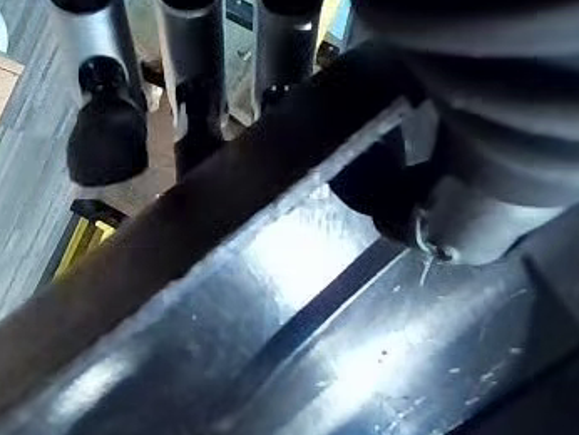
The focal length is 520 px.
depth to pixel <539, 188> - 0.072 metres.
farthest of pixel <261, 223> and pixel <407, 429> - Pixel <407, 429>.
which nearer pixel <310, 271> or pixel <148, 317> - Pixel <148, 317>.
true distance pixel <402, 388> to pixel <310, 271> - 0.071 metres.
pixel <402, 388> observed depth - 0.192 metres.
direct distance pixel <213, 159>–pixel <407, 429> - 0.138 metres.
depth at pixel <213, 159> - 0.117 metres.
